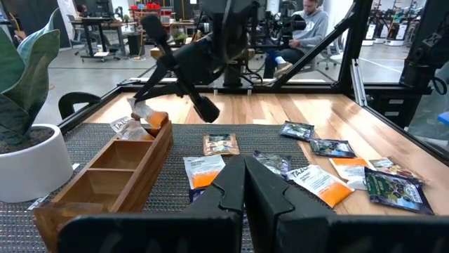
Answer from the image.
In this photo, is the white pot at pixel (36, 171) on the right or the left side of the gripper?
left
Which is it in the photo: is the wooden tray at pixel (109, 188) to the left or to the right of the white pot at pixel (36, 171)?
right
Along the gripper's pointing axis, does a displacement of 100 mm bring the fingertips beyond the plane level with the wooden tray at pixel (109, 188)? (Y/N)
N
